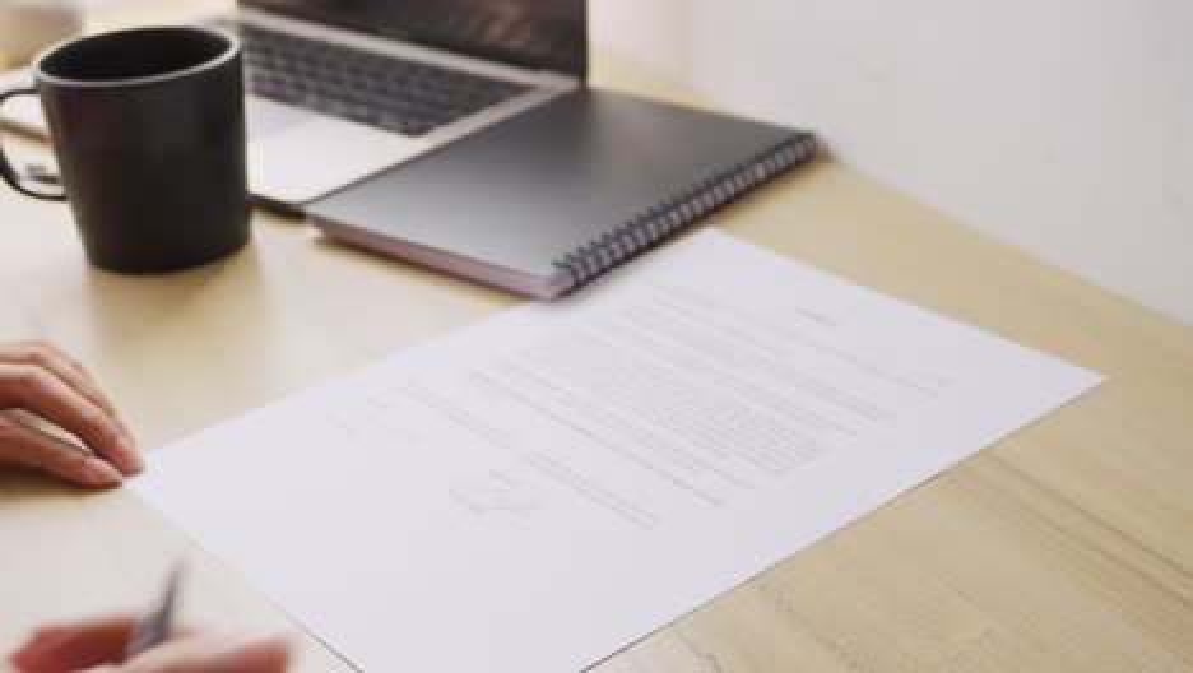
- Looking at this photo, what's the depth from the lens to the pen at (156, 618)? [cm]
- 73.3cm.
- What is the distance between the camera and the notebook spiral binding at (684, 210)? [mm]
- 947mm.
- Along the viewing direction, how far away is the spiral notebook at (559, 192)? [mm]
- 952mm.
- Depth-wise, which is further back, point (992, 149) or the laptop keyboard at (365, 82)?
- The laptop keyboard at (365, 82).
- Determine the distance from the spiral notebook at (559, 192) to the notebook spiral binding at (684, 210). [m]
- 0.056m.
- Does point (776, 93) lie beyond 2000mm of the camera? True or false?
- False.
